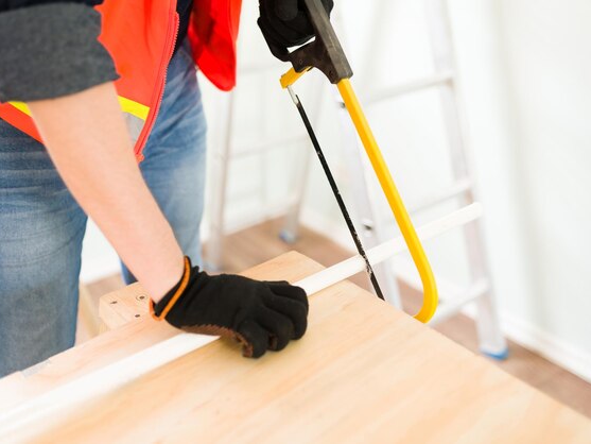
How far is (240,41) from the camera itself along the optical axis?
6.67 feet

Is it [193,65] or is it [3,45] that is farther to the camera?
[193,65]

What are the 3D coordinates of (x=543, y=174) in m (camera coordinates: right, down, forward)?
(0.63, -0.12, 1.48)

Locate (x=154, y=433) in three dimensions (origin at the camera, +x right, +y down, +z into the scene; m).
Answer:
(-0.14, 0.21, 0.59)

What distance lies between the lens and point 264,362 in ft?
2.22

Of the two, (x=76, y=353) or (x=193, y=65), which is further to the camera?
(x=193, y=65)

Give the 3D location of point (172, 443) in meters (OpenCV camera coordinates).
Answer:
(-0.12, 0.22, 0.58)

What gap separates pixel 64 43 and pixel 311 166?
1.73 metres

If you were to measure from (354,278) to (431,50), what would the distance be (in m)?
0.79

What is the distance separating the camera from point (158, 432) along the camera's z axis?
592 mm

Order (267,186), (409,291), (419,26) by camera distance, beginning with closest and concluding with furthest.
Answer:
(419,26), (409,291), (267,186)

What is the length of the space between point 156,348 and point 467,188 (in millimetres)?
1052

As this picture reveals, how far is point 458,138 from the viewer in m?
1.48

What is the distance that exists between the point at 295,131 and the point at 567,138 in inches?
38.8

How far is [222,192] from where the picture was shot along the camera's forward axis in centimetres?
191

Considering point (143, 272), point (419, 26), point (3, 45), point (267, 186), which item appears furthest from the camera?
point (267, 186)

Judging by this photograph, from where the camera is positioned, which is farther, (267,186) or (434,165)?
(267,186)

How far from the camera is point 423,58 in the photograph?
164cm

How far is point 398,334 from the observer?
0.72 m

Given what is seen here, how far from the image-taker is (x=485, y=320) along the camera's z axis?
1.63 metres

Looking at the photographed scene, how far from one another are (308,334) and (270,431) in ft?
0.50

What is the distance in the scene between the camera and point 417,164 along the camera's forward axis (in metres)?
1.80

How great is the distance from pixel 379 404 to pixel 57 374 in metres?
0.36
